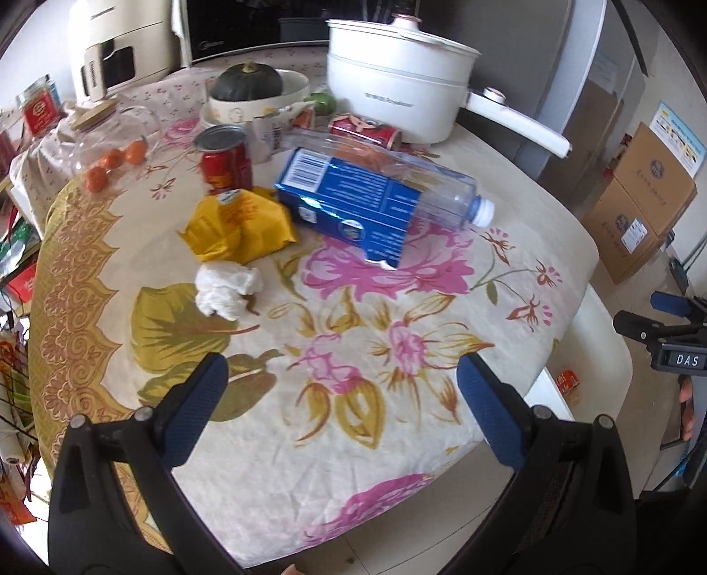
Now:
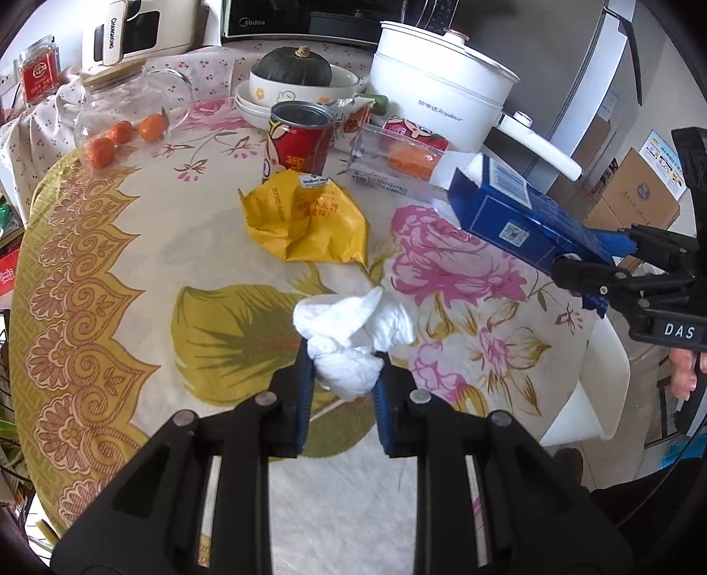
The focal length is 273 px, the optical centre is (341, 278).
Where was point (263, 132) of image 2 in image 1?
hidden
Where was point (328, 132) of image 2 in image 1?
[241, 150]
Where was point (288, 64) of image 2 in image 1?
[234, 82]
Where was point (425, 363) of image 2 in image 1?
[317, 353]
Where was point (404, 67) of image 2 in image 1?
[348, 63]
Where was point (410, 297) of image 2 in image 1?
[317, 291]
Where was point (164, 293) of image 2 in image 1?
[130, 291]
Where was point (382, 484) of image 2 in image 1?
[259, 455]
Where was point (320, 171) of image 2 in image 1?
[248, 182]
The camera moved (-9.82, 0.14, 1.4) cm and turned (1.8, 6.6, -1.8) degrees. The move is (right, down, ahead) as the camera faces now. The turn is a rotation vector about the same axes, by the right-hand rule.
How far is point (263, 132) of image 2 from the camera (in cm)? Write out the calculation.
Same point in image 1: hidden, so can't triangulate
Depth ≈ 31.1 cm
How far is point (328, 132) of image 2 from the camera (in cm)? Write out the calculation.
Same point in image 1: (241, 150)
Lens distortion: too large to triangulate
Depth ≈ 18.6 cm
